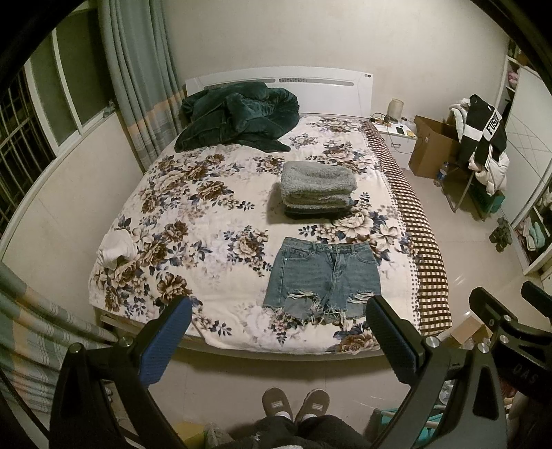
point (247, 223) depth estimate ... 101.5 cm.
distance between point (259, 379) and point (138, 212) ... 122.7 cm.
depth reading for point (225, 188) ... 117.2 cm.
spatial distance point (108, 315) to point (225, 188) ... 99.1 cm.
